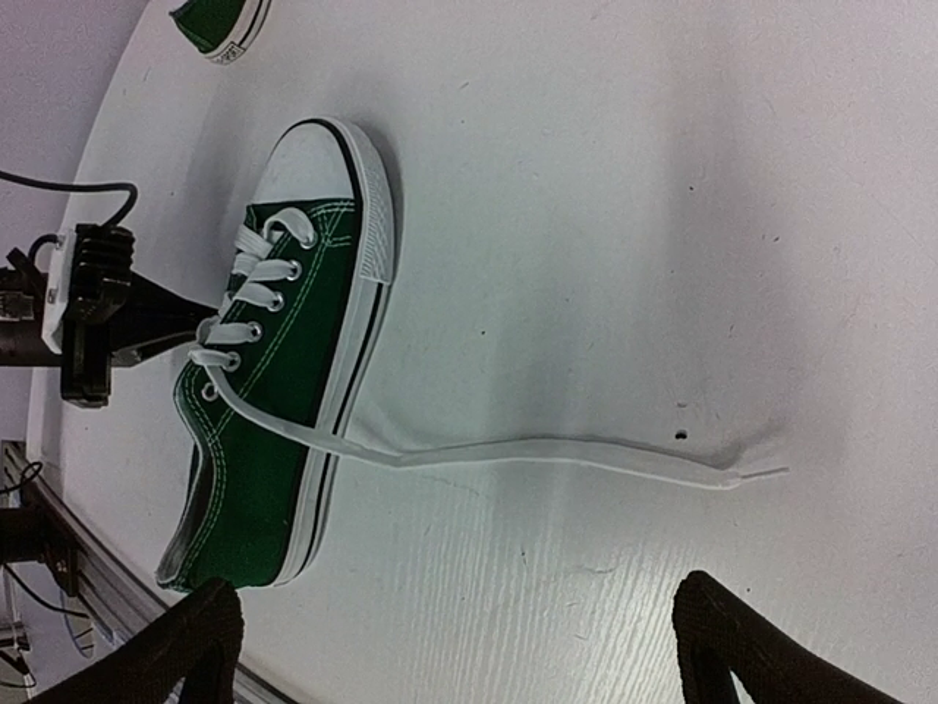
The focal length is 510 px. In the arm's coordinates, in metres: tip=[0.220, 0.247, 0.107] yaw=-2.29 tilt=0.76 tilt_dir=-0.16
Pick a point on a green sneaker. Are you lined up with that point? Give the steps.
Green sneaker: at (285, 351)
Spot straight below the gripper: (589, 518)
Error right in the picture ≈ -0.132 m
Error up in the picture ≈ 0.075 m
Picture right, in the arm's axes = (cos(yaw), sin(yaw)) = (cos(-2.29), sin(-2.29)) = (-0.659, -0.752)
Picture up, in the arm's axes = (-sin(yaw), cos(yaw)) = (0.752, -0.659)
Move = error right * picture right + error up * picture up = -0.132 * (-0.659, -0.752) + 0.075 * (0.752, -0.659) = (0.143, 0.050) m
New position = tip + move = (0.220, 0.247) + (0.143, 0.050) = (0.363, 0.297) m
Distance to move = sqrt(0.143^2 + 0.050^2) = 0.151 m
Lined up (within 0.02 m)? 0.151 >= 0.02, so no
